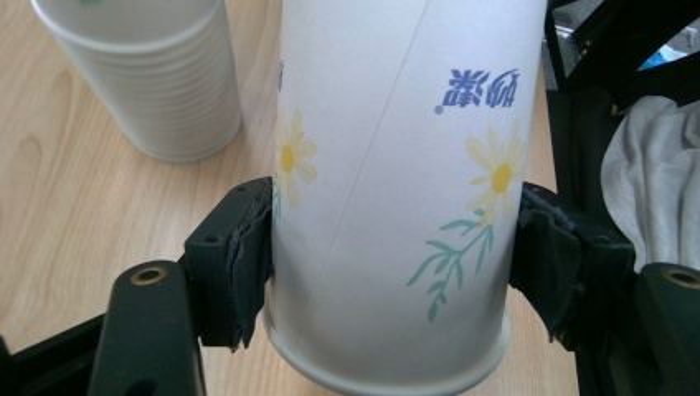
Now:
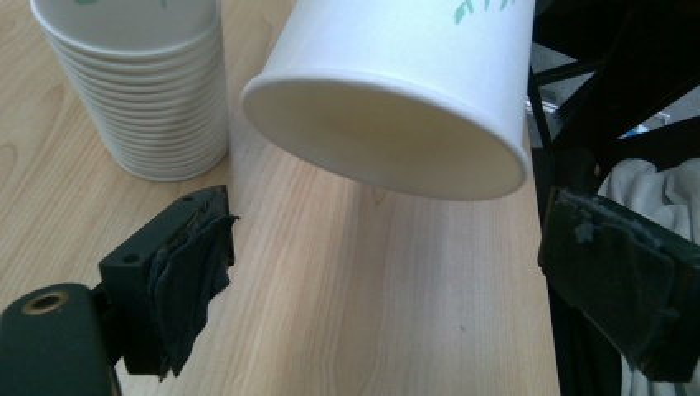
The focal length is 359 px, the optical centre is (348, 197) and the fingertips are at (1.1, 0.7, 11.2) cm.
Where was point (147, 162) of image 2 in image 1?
[167, 146]
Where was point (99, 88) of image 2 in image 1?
[115, 84]
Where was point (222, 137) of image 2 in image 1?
[235, 114]
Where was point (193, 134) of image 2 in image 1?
[208, 116]
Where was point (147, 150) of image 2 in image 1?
[166, 136]
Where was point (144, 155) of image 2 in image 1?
[163, 140]
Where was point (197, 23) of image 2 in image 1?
[197, 8]
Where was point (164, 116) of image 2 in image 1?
[179, 103]
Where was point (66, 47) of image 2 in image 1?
[78, 47]
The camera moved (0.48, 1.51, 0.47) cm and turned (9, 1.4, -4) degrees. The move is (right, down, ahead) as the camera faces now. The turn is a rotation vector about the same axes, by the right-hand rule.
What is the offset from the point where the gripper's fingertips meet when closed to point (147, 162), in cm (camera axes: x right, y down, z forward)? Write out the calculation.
Same point in image 1: (167, 146)
Lens distortion: small
With the camera's turn undone = (167, 146) rotated by (-9, -1.4, 4) degrees = (160, 190)
Disparity in y = 190 - 162 = 28 px
Pixels from centre = 190 - 197 = -7 px
Depth = (focal length × move down - pixels from centre × move ahead) / disparity = (359 × 1.51 - (-7) × 0.47) / 28 = (542.09 - (-3.29)) / 28 = 545.38 / 28 = 19.5 cm
Right of the camera = (x - centre x) × depth / focal length = (147 - 348) × 19.5 / 359 = -10.9 cm
Down from the camera = (y - centre y) × depth / focal length = (162 - 197) × 19.5 / 359 = -1.9 cm
Offset = (right, down, depth) - fingertips = (-10.9, -1.9, 19.5) - (1.1, 0.7, 11.2) = (-12.0, -2.6, 8.3) cm
If I closed now, would that point be between the fingertips? no
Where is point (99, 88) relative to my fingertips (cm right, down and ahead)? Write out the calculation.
Same point in image 1: (115, 84)
Lens distortion: small
With the camera's turn undone = (115, 84) rotated by (-9, -1.4, 4) degrees = (118, 127)
Disparity in y = 127 - 88 = 39 px
Pixels from centre = 127 - 197 = -70 px
Depth = (focal length × move down - pixels from centre × move ahead) / disparity = (359 × 1.51 - (-70) × 0.47) / 39 = (542.09 - (-32.9)) / 39 = 574.99 / 39 = 14.7 cm
Right of the camera = (x - centre x) × depth / focal length = (99 - 348) × 14.7 / 359 = -10.2 cm
Down from the camera = (y - centre y) × depth / focal length = (88 - 197) × 14.7 / 359 = -4.5 cm
Offset = (right, down, depth) - fingertips = (-10.2, -4.5, 14.7) - (1.1, 0.7, 11.2) = (-11.3, -5.2, 3.5) cm
If I closed now, would that point be between the fingertips? no
